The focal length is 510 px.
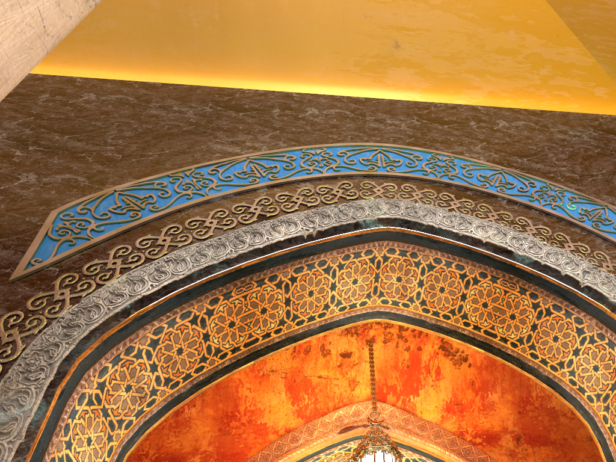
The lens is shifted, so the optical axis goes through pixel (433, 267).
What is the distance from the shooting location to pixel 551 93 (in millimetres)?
6120

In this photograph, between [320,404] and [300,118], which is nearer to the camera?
[300,118]

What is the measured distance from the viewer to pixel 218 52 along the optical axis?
17.4ft

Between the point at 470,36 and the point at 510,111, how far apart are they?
927mm

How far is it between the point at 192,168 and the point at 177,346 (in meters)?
1.53

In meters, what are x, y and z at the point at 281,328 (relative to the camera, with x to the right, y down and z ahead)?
(-1.23, 0.50, 4.23)

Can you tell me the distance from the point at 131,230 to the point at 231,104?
78.9 inches

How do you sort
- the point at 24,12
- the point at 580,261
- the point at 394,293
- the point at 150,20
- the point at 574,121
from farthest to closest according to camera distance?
the point at 574,121 > the point at 150,20 > the point at 394,293 > the point at 580,261 > the point at 24,12

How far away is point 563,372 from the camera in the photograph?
4.32m

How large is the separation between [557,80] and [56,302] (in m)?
5.33

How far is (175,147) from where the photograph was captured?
174 inches

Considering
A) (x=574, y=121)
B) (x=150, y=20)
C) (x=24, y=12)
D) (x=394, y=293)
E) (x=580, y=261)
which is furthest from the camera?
(x=574, y=121)

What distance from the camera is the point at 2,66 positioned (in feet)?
3.96

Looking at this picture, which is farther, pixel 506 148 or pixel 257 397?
pixel 257 397

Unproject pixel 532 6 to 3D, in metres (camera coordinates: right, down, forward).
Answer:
(1.06, -2.87, 5.64)

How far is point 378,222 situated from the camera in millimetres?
4064

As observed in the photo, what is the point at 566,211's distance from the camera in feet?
14.9

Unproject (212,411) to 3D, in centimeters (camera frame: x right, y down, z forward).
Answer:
(-251, 167, 594)

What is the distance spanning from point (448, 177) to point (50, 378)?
10.6 ft

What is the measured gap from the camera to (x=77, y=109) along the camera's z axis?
4628 millimetres

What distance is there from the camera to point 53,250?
3.36 metres

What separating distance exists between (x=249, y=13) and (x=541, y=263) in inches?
155
